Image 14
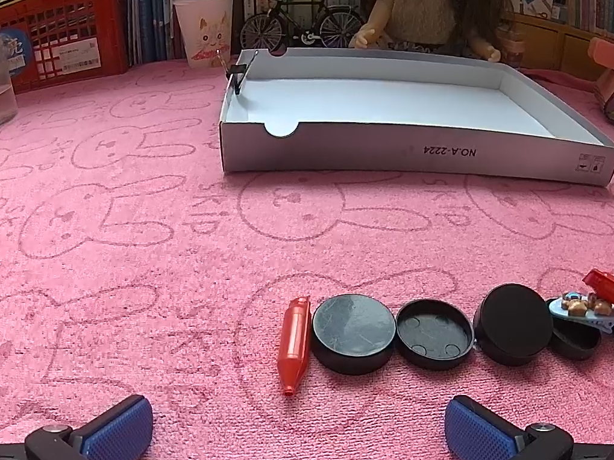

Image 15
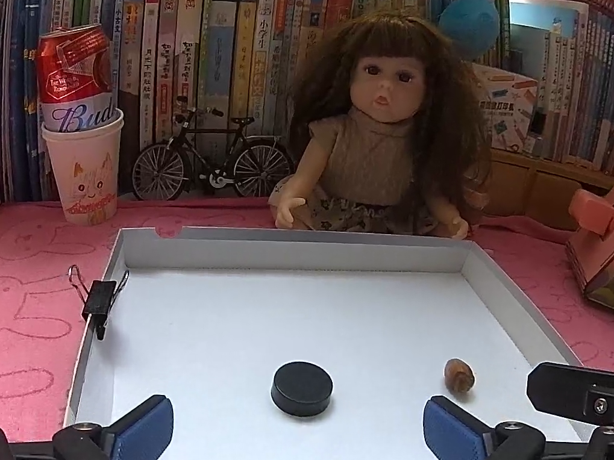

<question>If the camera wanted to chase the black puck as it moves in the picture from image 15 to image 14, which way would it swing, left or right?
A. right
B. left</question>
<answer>A</answer>
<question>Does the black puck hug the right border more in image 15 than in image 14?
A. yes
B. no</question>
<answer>B</answer>
